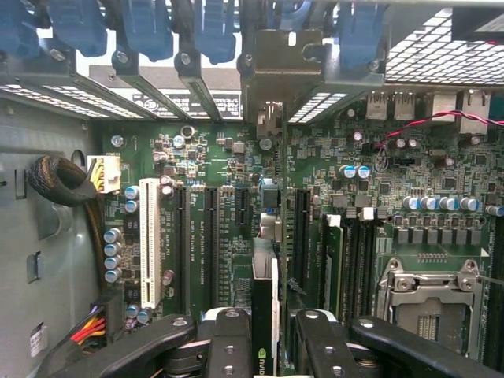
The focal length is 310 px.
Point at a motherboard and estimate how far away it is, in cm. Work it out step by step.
Location: (383, 234)
Opposite edges: (106, 199), (494, 231)
Apparent size = sqrt((494 - 106)^2 + (231 - 199)^2) = 389 px
Physical size: about 27.3 cm
Depth = focal length * physical size / apparent size = 310 * 27.3 / 389 = 21.8 cm
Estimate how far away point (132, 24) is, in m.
0.09
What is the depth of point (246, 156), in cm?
21.1
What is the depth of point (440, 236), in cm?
21.5
